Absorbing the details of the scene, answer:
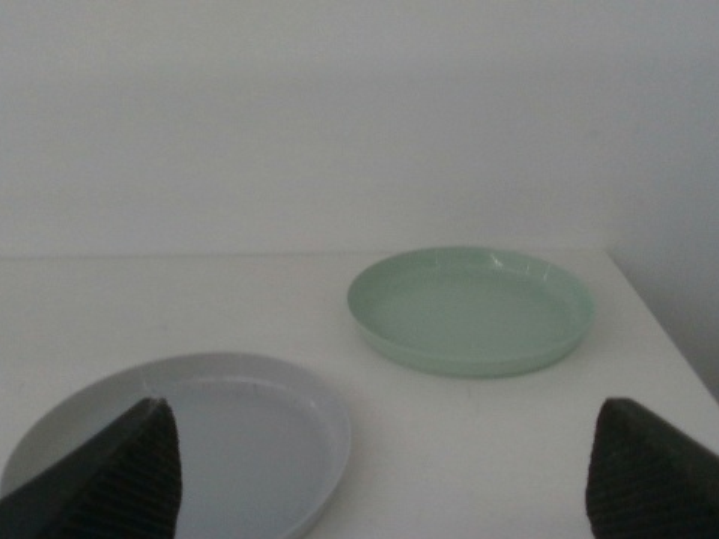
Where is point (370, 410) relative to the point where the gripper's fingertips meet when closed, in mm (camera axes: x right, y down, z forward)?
(3, 57, 308)

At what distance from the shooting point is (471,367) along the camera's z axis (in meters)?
0.455

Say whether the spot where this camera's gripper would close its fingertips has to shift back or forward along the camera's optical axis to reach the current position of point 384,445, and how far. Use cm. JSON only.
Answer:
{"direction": "forward", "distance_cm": 27.9}

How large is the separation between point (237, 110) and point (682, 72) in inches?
15.05

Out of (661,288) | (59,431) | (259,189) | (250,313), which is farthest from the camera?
(661,288)

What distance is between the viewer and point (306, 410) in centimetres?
42.6

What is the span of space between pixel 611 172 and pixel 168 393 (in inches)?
16.98

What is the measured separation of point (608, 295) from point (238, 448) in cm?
34.2

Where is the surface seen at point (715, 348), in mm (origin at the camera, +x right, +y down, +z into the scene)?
(359, 80, 698)

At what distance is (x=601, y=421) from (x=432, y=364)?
13.64 inches

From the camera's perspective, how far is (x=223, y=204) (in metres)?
0.629

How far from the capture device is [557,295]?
0.556 meters

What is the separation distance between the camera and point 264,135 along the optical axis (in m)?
0.603

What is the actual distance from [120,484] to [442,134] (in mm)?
546

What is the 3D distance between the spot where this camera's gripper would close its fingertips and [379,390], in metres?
0.332

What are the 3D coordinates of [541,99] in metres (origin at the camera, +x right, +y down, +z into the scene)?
(0.158, -0.147, 0.594)

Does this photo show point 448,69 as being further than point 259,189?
No

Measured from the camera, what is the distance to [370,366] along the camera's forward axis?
47.5 centimetres

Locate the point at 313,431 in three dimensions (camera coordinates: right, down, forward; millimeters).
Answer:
(-28, 98, 407)

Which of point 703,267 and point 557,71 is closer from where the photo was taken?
point 557,71

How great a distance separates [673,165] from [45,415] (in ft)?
1.803

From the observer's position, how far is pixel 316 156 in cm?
61.2

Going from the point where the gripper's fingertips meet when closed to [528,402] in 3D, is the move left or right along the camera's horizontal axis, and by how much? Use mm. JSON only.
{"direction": "right", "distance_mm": 104}

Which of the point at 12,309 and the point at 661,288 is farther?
the point at 661,288

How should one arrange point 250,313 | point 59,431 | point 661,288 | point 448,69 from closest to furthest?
point 59,431 < point 250,313 < point 448,69 < point 661,288

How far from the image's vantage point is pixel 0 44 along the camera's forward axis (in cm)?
56.6

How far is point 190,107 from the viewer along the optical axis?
59.0 centimetres
